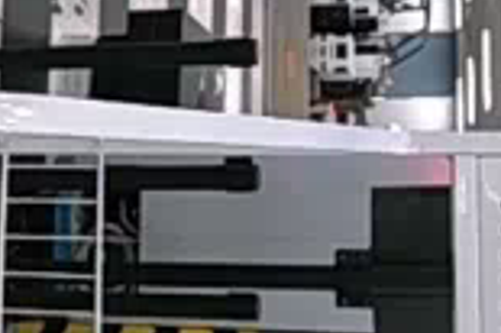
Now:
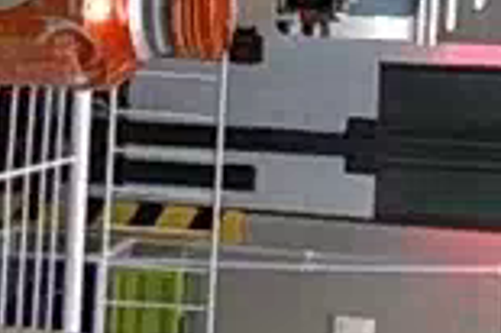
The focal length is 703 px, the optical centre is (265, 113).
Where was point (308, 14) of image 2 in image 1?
[341, 104]
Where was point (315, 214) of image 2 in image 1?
out of view
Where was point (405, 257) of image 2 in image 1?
out of view
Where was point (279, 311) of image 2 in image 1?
out of view
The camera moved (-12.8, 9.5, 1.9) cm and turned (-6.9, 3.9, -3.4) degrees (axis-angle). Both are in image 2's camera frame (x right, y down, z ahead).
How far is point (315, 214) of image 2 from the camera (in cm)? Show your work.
In image 1: out of view, so can't triangulate
Estimated depth ≈ 215.5 cm
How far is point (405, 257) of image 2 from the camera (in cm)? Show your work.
In image 1: out of view, so can't triangulate
Estimated depth ≈ 211.6 cm
